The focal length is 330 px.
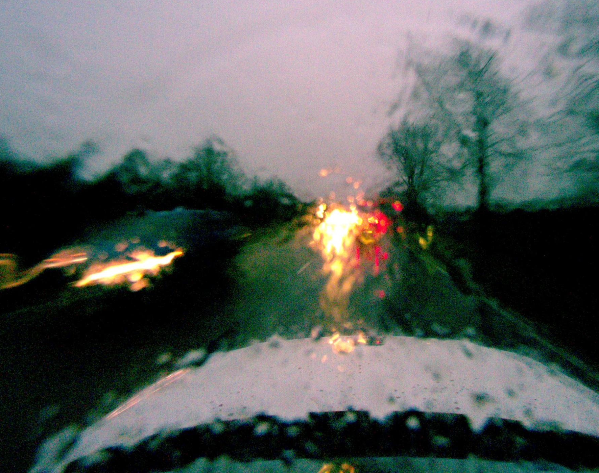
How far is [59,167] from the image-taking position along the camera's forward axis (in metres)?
15.9

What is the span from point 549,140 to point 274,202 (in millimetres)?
34745

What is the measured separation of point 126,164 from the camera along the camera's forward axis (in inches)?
809

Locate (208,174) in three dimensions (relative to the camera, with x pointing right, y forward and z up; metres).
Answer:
(-7.36, 28.96, 5.16)

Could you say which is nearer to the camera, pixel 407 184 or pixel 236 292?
pixel 236 292

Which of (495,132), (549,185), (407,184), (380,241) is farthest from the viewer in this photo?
(407,184)

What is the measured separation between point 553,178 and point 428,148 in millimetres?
17004

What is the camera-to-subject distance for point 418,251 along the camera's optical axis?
504 inches

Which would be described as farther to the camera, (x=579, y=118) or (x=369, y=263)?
(x=369, y=263)

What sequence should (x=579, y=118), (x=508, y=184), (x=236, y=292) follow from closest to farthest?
(x=236, y=292), (x=579, y=118), (x=508, y=184)

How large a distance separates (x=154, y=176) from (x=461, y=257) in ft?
61.6

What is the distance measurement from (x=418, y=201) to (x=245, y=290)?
25.0 meters

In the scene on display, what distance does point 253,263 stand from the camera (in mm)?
9498

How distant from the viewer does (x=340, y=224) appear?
44.3 metres

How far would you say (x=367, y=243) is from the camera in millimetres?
18249

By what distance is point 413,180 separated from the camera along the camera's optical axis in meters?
28.8

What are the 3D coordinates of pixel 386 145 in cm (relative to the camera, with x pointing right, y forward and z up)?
(833, 2980, 854)

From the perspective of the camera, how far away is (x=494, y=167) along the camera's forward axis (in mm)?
11868

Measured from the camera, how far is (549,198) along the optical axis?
30.5 feet

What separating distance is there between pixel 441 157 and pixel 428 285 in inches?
666

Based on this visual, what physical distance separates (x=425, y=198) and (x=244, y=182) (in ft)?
54.4

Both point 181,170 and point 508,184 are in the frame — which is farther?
point 181,170

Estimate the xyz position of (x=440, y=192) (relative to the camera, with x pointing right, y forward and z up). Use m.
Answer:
(12.01, 26.05, 3.69)
